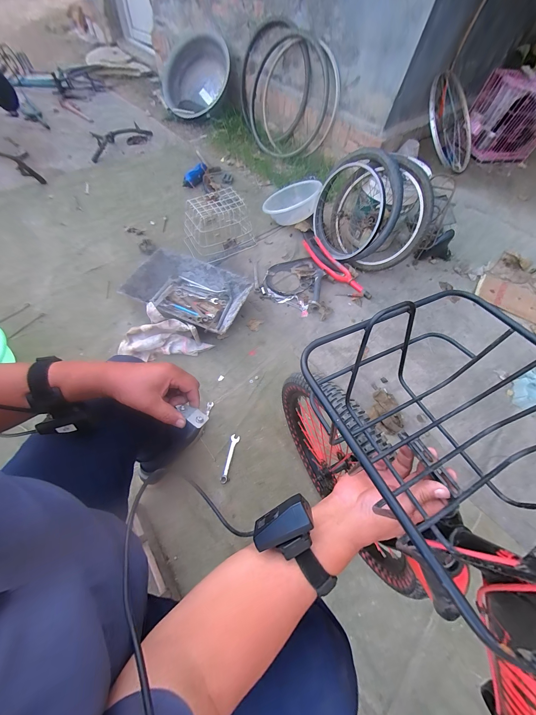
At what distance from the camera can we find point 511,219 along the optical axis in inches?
57.29

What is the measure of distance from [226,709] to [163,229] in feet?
5.272

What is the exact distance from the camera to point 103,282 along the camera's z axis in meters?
1.101

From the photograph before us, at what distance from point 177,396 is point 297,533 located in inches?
9.72

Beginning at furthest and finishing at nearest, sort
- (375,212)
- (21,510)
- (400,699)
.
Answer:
1. (375,212)
2. (400,699)
3. (21,510)

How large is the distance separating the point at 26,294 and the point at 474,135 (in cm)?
273.6

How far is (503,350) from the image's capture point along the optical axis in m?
1.120

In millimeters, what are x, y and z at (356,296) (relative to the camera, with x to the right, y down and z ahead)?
(445, -305, 1240)

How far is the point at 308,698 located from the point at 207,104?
9.096 ft

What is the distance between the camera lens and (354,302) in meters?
1.229

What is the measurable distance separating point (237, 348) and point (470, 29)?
194.3cm

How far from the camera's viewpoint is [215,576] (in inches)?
11.09

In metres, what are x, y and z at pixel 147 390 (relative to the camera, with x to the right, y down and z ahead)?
(-0.167, 0.046, 0.343)

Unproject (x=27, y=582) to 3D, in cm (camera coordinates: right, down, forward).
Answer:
(-18.1, 16.9, 18.6)

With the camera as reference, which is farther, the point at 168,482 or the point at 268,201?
the point at 268,201

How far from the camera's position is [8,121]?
1.704 metres

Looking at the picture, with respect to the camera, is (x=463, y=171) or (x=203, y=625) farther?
(x=463, y=171)

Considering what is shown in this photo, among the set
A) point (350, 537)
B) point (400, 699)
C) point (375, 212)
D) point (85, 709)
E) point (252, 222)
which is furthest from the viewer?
point (252, 222)

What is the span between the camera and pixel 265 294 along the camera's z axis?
3.928 feet

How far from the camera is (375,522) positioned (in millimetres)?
279

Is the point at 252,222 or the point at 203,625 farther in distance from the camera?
the point at 252,222

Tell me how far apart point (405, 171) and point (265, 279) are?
2.377 feet

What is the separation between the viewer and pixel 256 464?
825mm
